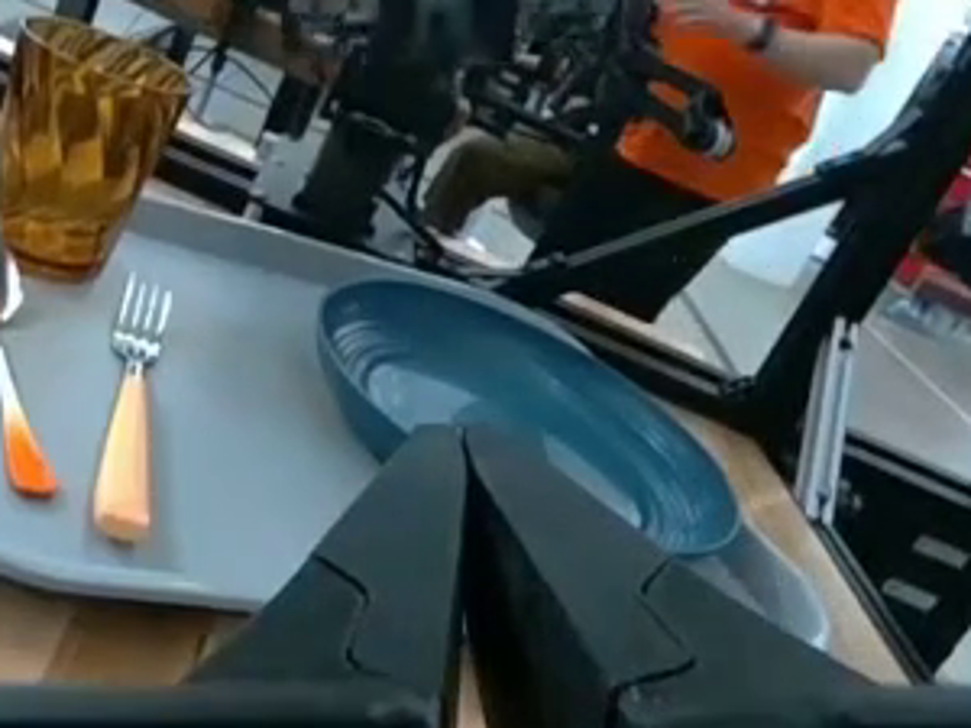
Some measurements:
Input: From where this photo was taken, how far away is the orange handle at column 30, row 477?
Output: It's about 0.389 meters away.
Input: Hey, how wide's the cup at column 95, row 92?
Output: 0.072 meters
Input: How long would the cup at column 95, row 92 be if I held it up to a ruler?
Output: About 0.130 meters.
